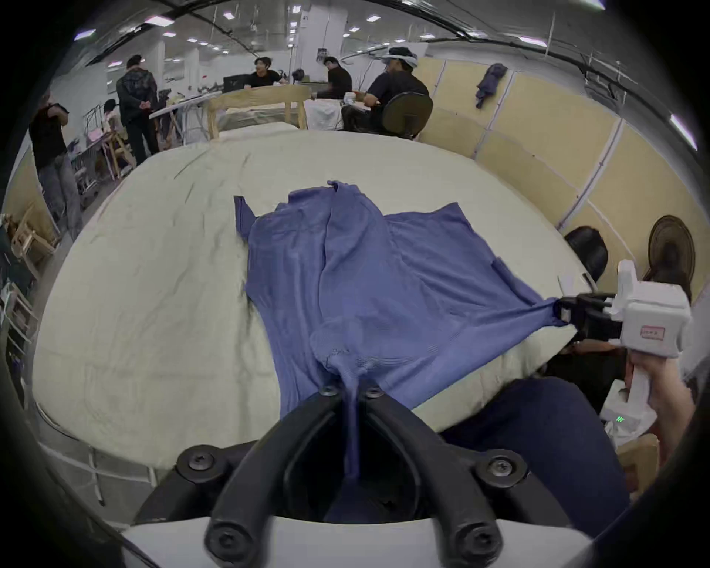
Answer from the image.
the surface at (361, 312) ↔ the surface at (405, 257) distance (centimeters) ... 14.3
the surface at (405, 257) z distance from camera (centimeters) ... 33.9
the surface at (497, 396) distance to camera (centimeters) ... 23.5
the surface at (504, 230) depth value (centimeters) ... 53.2
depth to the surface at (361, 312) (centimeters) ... 24.7
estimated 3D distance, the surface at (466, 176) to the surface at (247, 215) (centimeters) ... 89.3
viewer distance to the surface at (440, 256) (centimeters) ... 35.7
